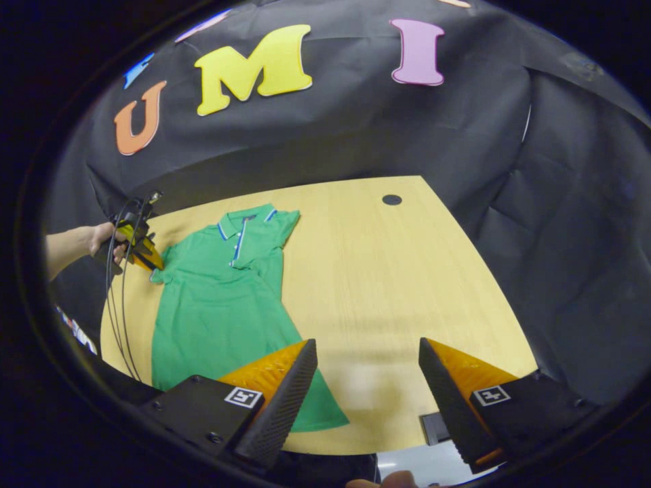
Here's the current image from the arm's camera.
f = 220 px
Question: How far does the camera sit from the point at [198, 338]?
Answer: Approx. 312 mm

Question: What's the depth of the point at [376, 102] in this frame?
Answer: Approx. 457 mm

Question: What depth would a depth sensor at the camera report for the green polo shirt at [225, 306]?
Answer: Approx. 364 mm

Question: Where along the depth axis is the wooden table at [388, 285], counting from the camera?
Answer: Approx. 357 mm

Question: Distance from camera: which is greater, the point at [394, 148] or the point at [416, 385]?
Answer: The point at [394, 148]

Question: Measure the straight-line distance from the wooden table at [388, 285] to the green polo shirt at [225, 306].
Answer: Approx. 303 mm

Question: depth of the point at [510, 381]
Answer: Approx. 51 mm

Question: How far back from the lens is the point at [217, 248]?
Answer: Approx. 499 mm

